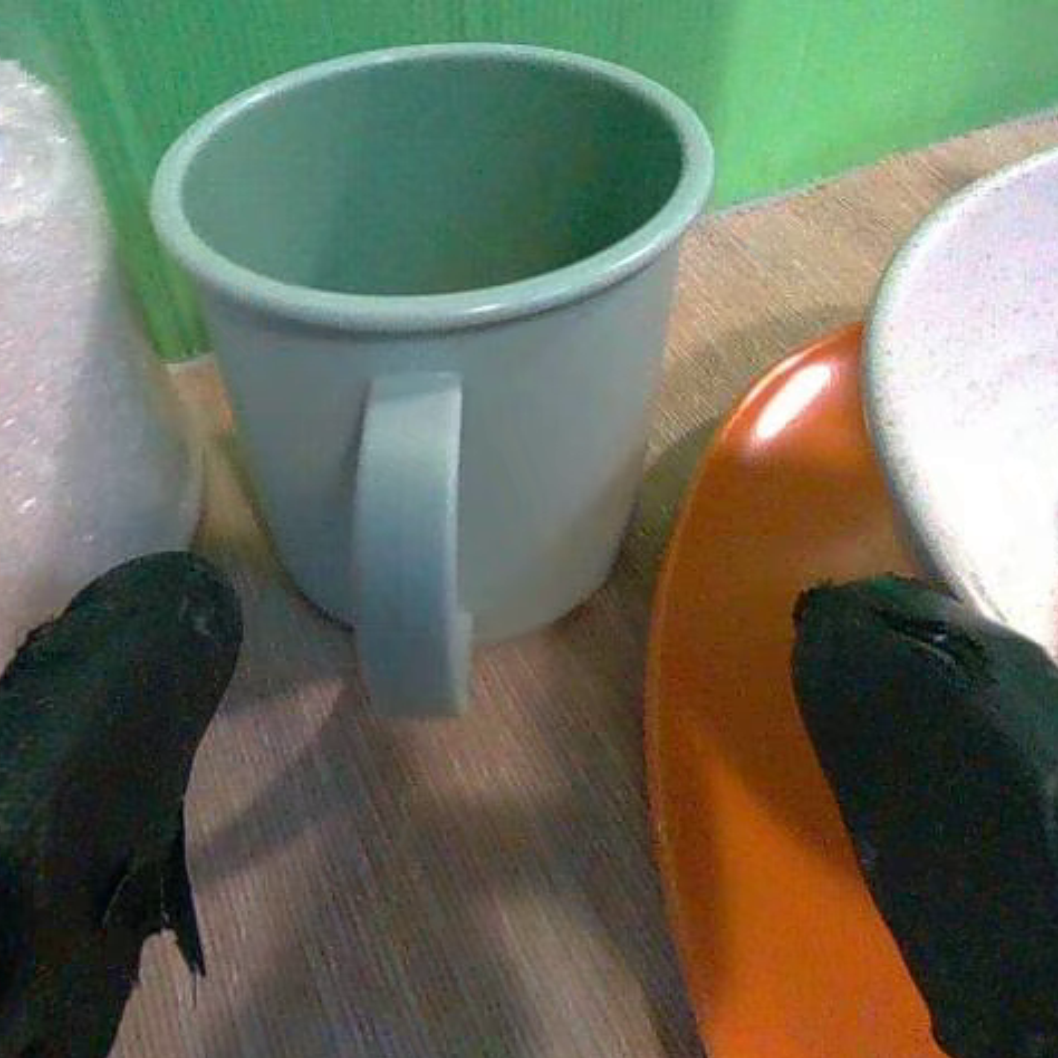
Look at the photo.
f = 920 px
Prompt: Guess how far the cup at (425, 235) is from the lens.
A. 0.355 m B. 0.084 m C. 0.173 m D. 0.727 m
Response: C

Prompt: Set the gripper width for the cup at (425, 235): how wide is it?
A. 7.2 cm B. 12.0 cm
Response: A

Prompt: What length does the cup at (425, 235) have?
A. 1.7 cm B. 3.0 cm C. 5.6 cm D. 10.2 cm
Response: D

